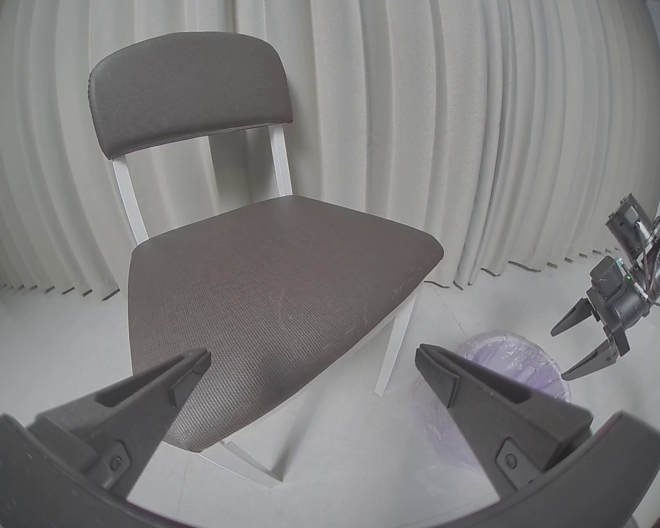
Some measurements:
lens-to-point (135,260) distance (inches): 10.5
camera depth of point (369,139) (inches): 20.9
point (438,125) z-depth (inches): 21.0
point (487,286) camera depth (inches): 34.3
line length point (154,59) to point (192,90) (inches): 3.5
nearer the camera, point (379,80) or point (154,59): point (154,59)
point (192,90) range from camera (inches): 10.6
